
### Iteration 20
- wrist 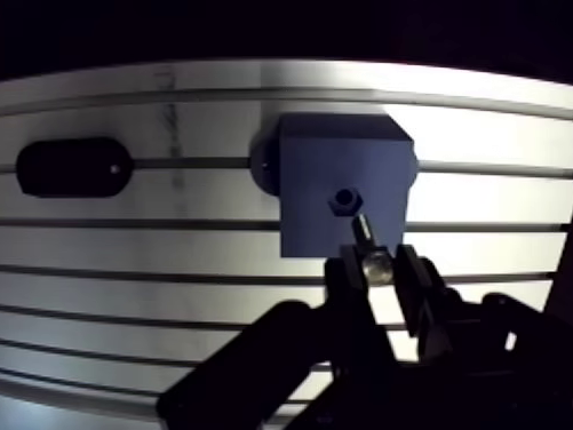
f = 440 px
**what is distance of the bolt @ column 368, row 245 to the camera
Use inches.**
7.2 inches

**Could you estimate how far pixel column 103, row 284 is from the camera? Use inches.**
14.2 inches


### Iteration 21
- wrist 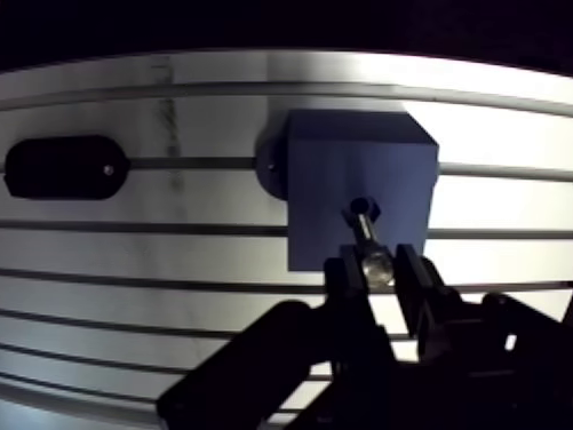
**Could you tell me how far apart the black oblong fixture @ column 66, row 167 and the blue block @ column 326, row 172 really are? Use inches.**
7.2 inches

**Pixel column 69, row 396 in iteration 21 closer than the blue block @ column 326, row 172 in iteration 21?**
no

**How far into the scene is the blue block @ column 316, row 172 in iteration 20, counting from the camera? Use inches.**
9.5 inches


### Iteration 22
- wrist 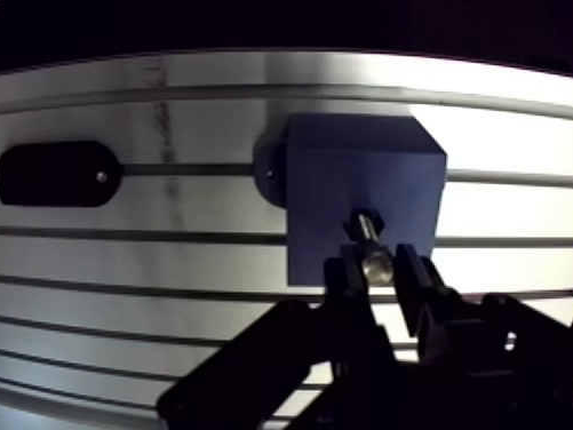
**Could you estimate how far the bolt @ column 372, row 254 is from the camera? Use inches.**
6.8 inches

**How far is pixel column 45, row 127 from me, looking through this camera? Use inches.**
10.4 inches

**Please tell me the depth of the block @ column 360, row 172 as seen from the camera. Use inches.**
7.8 inches

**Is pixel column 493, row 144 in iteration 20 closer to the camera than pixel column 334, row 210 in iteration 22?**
no

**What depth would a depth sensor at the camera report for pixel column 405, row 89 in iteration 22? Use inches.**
9.8 inches


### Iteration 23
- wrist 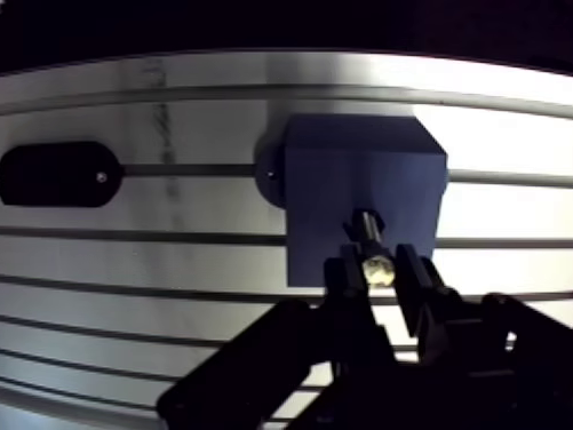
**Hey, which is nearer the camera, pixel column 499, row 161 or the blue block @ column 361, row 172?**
the blue block @ column 361, row 172

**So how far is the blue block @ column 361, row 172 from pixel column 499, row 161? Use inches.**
4.8 inches

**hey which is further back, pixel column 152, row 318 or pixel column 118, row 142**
pixel column 152, row 318

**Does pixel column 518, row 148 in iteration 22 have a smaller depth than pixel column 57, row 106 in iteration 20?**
yes


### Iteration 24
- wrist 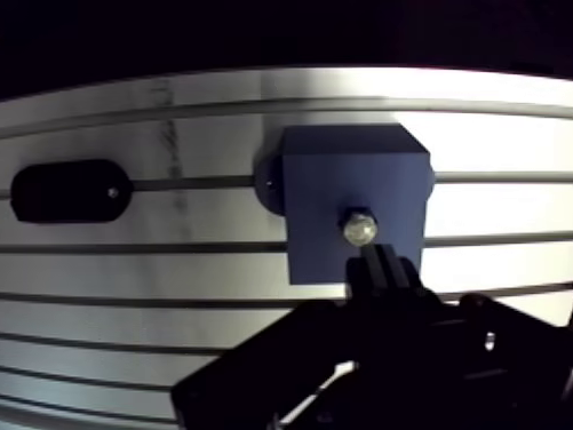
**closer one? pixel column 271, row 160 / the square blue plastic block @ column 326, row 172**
the square blue plastic block @ column 326, row 172

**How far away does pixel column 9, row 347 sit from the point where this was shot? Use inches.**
14.6 inches

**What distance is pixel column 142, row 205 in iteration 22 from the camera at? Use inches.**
11.4 inches

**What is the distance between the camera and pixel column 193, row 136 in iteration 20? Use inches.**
12.0 inches

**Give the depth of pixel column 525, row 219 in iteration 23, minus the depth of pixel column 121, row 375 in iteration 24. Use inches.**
-3.9 inches

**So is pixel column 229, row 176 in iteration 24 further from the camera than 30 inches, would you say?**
no

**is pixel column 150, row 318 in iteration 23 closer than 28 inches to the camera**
yes

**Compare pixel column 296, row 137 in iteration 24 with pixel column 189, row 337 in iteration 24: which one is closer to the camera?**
pixel column 296, row 137 in iteration 24

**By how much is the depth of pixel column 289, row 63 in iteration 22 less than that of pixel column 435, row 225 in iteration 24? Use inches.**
2.4 inches

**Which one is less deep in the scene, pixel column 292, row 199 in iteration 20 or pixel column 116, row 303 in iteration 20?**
pixel column 292, row 199 in iteration 20

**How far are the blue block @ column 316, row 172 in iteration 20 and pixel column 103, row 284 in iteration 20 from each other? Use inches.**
9.1 inches

